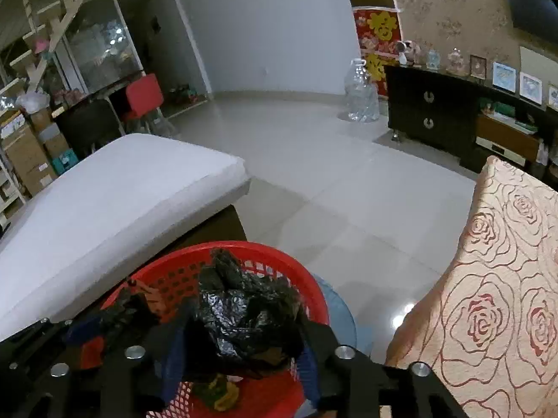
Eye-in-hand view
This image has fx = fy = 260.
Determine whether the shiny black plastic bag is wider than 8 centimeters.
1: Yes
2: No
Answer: 2
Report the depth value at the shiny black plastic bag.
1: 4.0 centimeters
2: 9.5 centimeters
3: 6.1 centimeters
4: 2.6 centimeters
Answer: 2
